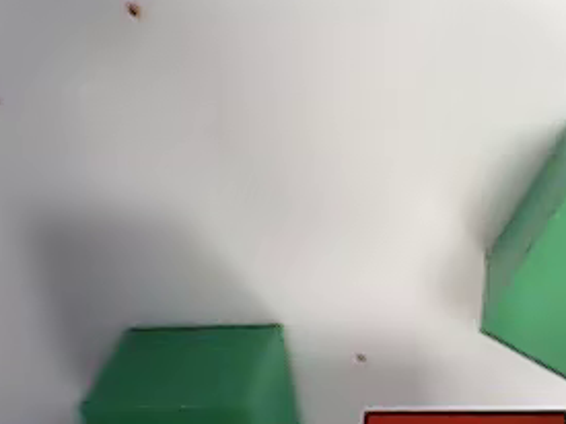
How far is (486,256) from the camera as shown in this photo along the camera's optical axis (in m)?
0.148

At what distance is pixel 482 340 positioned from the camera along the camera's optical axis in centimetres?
15.2

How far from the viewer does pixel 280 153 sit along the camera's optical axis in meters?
0.151

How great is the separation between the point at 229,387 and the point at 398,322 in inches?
1.09

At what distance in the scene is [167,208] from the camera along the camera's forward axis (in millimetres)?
157

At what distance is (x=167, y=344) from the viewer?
0.155 m

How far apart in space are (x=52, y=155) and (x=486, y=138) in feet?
0.203

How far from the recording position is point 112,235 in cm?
16.1

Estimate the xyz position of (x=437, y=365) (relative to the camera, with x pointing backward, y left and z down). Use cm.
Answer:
(-15.5, -2.1, 2.1)

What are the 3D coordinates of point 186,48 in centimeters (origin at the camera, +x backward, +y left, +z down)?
(-14.9, 1.3, -2.2)

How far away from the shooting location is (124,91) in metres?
0.153

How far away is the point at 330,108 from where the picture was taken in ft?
0.481

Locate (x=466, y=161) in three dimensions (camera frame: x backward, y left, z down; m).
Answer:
(-0.144, -0.023, -0.006)

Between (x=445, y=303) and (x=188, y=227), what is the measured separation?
37mm

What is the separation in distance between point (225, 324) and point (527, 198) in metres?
0.047

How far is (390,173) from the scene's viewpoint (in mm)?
148

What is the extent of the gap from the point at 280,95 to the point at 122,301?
0.131 feet
